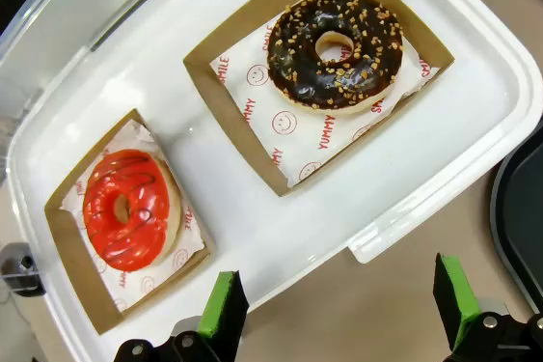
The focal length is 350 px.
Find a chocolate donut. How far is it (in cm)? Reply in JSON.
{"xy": [343, 87], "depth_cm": 20.8}
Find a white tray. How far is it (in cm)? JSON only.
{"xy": [393, 180], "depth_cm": 22.8}
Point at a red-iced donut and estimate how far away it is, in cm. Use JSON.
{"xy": [131, 199], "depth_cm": 23.0}
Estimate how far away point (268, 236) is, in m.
0.242
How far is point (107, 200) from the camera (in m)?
0.238
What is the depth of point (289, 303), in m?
0.238
